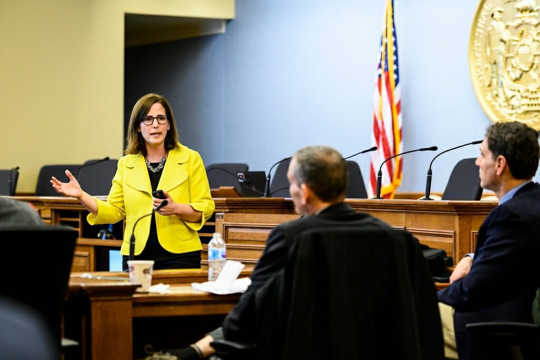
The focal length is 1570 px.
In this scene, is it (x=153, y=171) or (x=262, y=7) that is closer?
(x=153, y=171)

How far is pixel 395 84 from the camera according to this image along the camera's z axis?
49.0 ft

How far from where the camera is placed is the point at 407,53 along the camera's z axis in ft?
50.5

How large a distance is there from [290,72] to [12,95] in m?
3.18

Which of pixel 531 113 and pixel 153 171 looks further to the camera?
pixel 531 113

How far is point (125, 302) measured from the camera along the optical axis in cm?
512

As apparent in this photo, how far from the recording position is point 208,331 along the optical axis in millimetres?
5848

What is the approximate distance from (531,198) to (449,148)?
9097 mm

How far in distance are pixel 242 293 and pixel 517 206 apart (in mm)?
992

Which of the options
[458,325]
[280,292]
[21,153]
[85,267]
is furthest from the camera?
[21,153]

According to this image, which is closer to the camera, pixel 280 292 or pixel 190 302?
pixel 280 292

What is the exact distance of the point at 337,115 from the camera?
16.7 meters

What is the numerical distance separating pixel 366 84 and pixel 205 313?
10.9m

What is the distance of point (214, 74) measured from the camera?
19.7 meters

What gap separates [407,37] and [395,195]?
1573mm

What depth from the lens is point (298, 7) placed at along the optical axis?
17703 mm

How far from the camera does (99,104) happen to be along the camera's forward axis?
61.5ft

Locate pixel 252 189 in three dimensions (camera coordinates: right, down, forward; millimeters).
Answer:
(-131, 68, 11625)

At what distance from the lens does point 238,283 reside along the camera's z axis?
5648 mm

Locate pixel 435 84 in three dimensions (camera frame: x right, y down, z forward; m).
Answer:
(1.57, -0.90, 14.86)

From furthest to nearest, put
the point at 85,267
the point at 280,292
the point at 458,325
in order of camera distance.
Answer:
the point at 85,267, the point at 458,325, the point at 280,292

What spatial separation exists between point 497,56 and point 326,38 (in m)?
3.72

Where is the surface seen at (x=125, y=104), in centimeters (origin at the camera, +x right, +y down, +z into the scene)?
(-203, -106, 2206)
